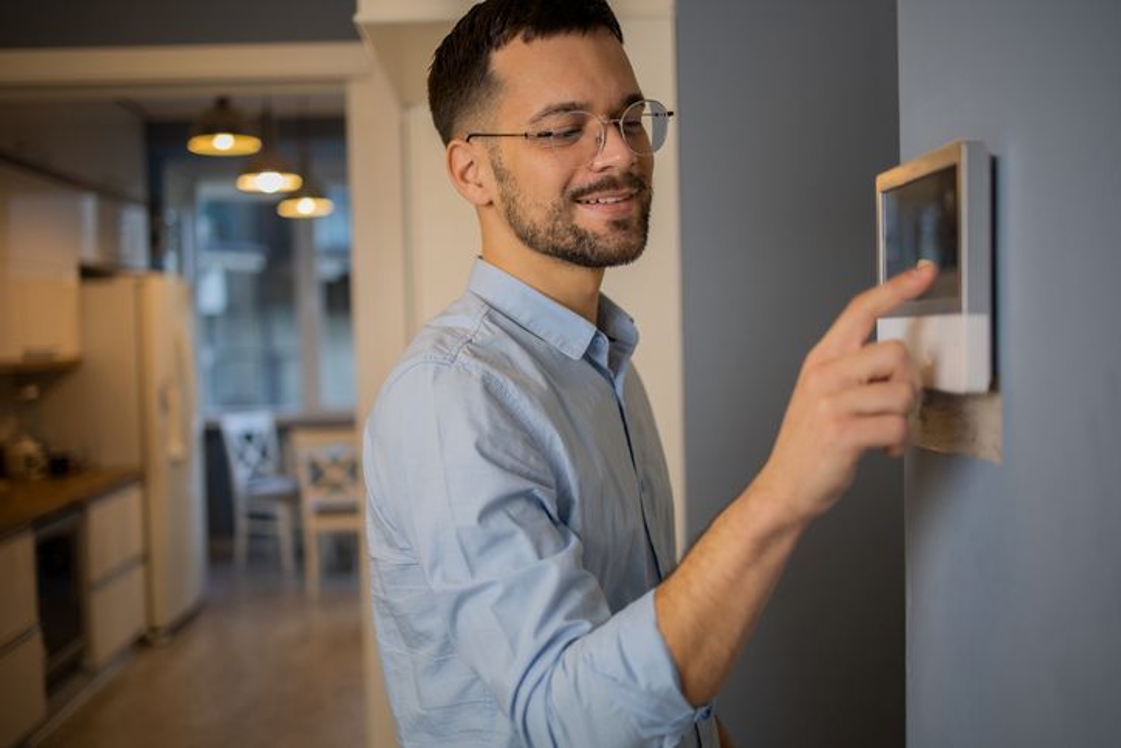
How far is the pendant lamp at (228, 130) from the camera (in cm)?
434.4
